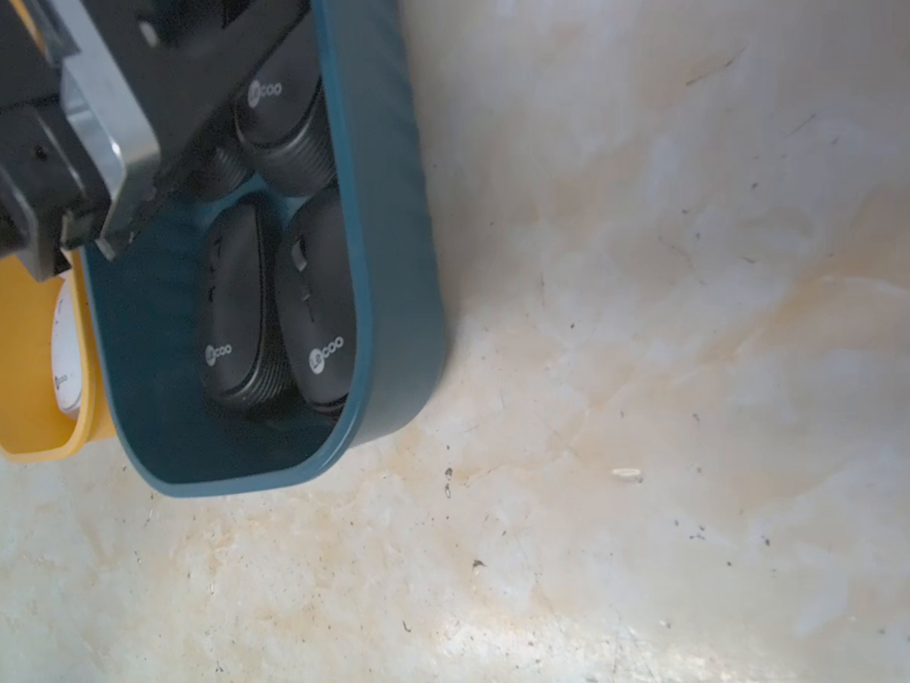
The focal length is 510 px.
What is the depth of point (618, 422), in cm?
16.9
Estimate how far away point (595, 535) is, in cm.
17.8
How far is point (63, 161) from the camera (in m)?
0.118
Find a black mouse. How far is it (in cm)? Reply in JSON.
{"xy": [311, 263], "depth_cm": 19.8}
